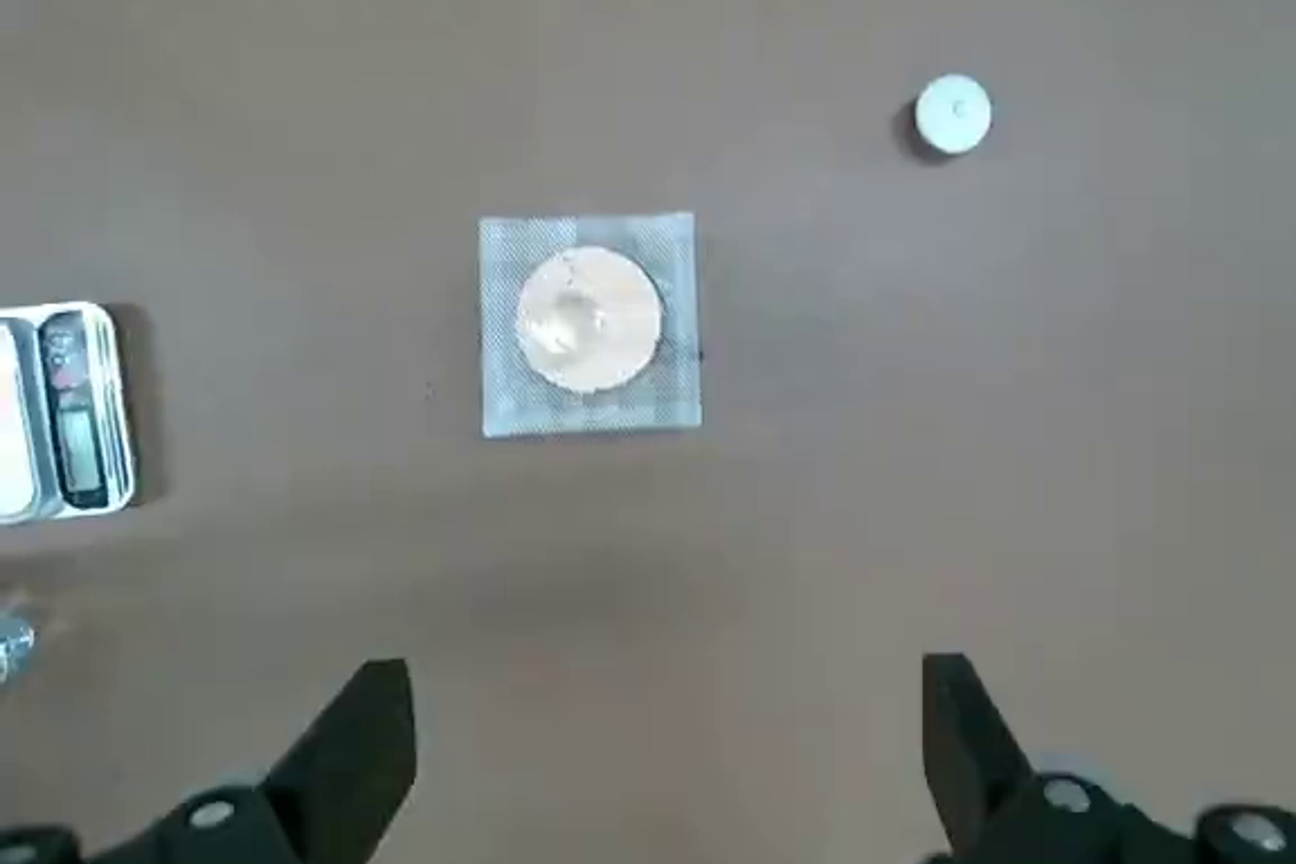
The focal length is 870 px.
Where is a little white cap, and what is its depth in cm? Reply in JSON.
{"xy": [950, 115], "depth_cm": 59.9}
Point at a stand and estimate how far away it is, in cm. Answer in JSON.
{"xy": [588, 322], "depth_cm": 49.9}
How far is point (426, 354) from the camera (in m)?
0.630
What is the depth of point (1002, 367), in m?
0.639
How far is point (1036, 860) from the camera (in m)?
0.086
